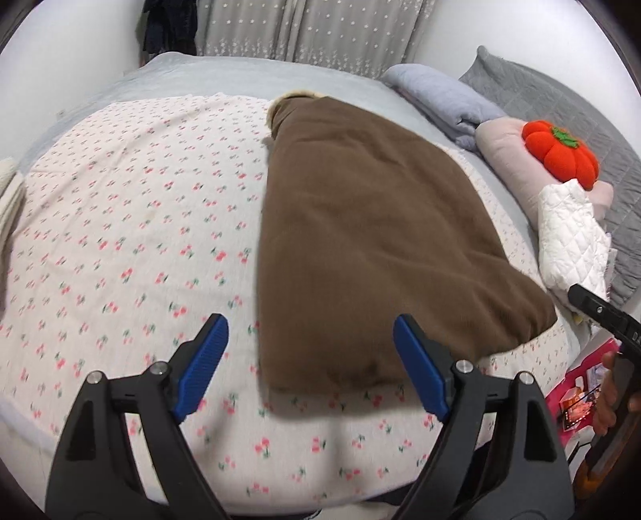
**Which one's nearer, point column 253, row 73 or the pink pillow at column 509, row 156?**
The pink pillow at column 509, row 156

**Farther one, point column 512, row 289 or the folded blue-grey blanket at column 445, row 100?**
The folded blue-grey blanket at column 445, row 100

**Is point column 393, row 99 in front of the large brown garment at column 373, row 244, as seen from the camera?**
Nope

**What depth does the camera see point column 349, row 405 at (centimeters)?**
Approximately 19.9cm

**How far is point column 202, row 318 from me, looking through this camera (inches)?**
Approximately 8.6in

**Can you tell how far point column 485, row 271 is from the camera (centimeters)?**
Approximately 22.2cm

